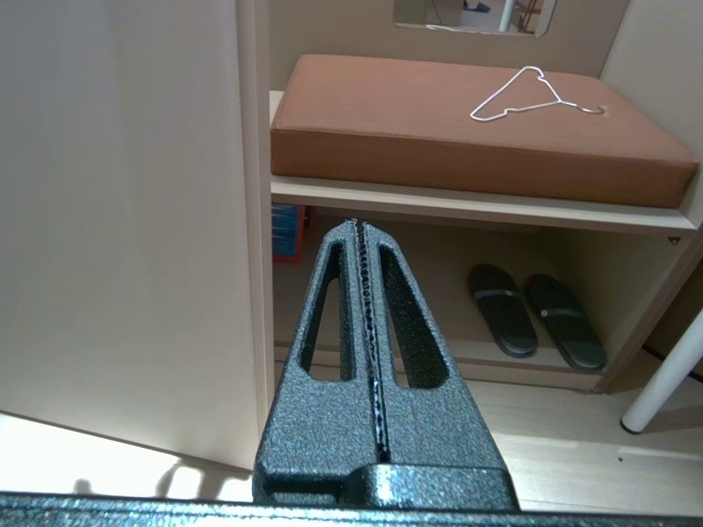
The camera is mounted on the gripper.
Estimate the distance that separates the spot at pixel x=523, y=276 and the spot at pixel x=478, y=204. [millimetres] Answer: 492
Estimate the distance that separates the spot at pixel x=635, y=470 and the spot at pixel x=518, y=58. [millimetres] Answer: 912
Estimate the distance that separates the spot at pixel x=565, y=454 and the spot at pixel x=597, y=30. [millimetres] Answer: 913
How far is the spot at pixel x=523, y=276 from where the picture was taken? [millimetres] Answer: 1223
